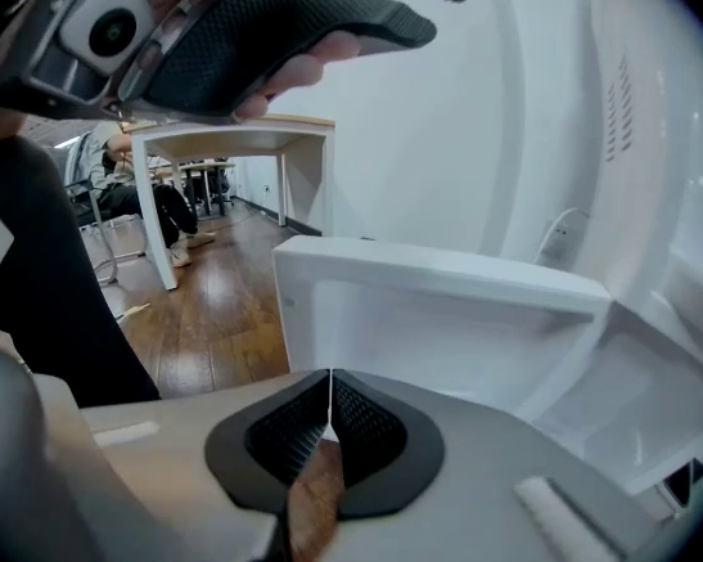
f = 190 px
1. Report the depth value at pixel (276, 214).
It's roughly 194.4 centimetres from the lens.
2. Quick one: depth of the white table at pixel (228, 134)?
The white table at pixel (228, 134) sits about 63.1 centimetres away.
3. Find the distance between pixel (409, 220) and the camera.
The depth is 44.6 centimetres.
